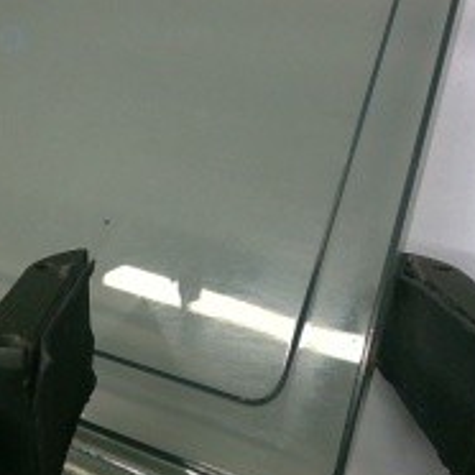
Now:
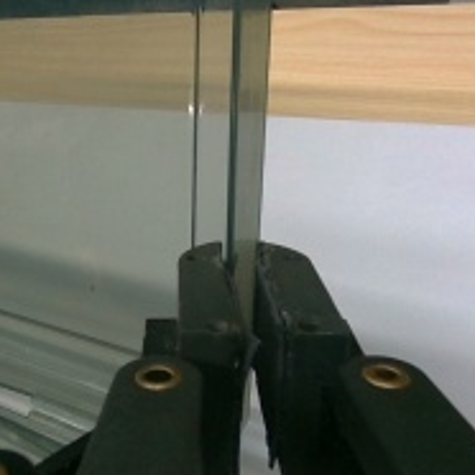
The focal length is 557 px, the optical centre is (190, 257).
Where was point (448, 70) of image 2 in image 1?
out of view
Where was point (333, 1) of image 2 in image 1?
out of view
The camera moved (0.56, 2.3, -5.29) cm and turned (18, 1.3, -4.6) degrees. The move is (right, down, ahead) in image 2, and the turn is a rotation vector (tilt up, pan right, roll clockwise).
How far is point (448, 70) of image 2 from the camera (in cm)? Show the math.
Match in image 1: out of view, so can't triangulate
Depth by eye ≈ 22.6 cm
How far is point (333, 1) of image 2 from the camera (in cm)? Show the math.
Match in image 1: out of view, so can't triangulate
Depth by eye ≈ 129.4 cm
